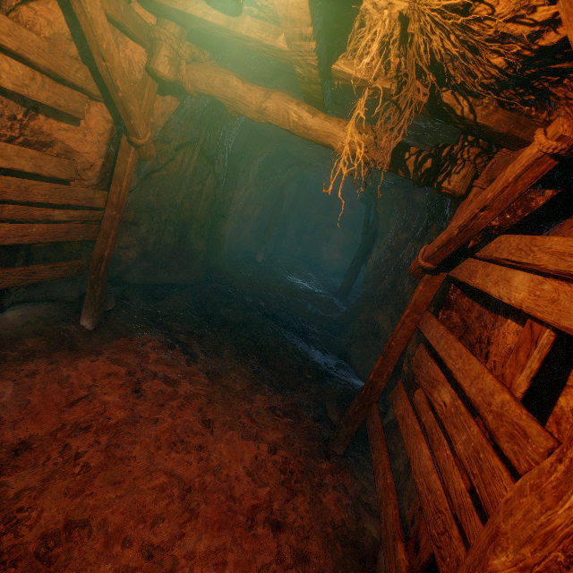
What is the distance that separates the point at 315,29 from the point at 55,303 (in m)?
5.15

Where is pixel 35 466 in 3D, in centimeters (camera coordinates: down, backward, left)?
(159, -253, 222)

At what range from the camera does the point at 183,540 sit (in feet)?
8.14

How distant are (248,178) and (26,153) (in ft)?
22.4

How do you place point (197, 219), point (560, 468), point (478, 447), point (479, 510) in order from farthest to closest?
point (197, 219) → point (479, 510) → point (478, 447) → point (560, 468)

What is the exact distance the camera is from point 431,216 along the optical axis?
5.70m

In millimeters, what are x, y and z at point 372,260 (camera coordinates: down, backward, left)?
(-969, -10516, -3138)

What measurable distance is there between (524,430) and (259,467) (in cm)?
270

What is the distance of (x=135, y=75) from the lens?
346cm

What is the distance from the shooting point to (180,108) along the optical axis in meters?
4.89

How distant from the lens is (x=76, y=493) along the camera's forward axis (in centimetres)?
242

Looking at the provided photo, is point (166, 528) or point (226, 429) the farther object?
point (226, 429)

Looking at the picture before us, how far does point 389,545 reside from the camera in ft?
6.98

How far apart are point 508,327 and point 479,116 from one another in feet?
6.09

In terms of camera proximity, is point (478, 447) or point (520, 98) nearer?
point (478, 447)

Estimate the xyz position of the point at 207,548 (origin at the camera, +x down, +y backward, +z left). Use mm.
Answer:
(2244, -2455, 679)

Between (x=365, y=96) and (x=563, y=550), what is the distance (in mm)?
2733

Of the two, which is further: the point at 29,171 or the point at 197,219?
the point at 197,219

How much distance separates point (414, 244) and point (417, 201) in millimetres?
2207

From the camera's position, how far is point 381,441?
299 cm

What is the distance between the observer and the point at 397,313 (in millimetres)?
5980

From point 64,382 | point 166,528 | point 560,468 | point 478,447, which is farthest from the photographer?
point 64,382

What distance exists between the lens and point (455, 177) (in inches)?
117
